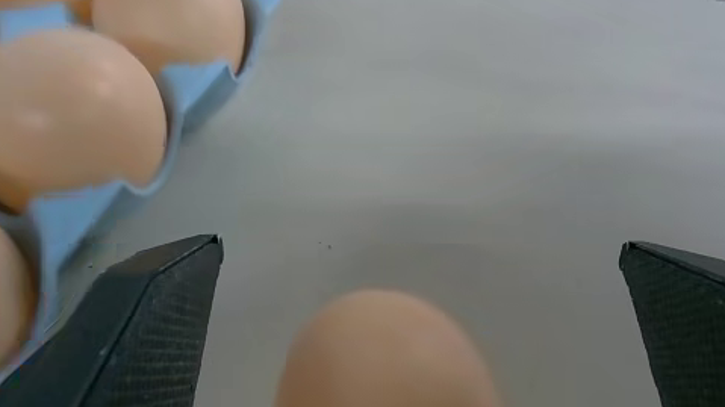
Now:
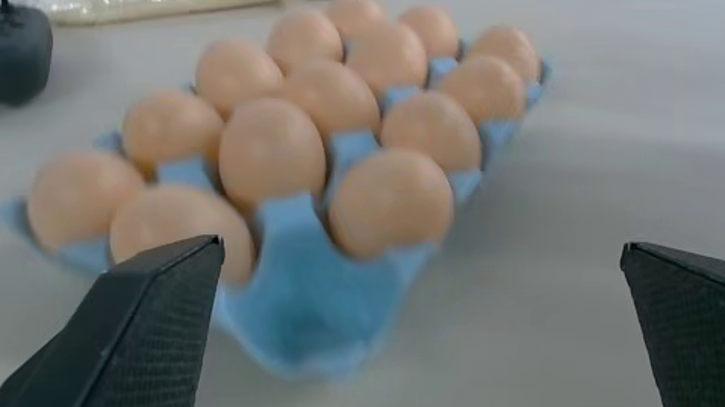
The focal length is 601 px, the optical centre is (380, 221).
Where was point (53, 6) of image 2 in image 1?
out of view
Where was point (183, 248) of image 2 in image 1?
on the gripper
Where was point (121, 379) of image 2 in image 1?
on the gripper
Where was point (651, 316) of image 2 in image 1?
on the gripper
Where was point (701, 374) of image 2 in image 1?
on the gripper
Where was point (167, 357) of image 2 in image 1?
on the gripper
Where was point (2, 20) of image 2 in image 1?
out of view
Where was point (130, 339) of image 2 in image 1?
on the gripper
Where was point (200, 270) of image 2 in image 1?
on the gripper
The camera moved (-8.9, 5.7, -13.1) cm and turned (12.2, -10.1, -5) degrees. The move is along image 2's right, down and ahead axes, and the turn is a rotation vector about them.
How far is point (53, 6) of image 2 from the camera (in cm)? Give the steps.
Same point in image 1: out of view, so can't triangulate
Depth by eye ≈ 40.6 cm
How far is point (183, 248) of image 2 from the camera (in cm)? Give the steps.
Same point in image 1: it moves with the camera, so can't triangulate
Depth by eye ≈ 9.3 cm
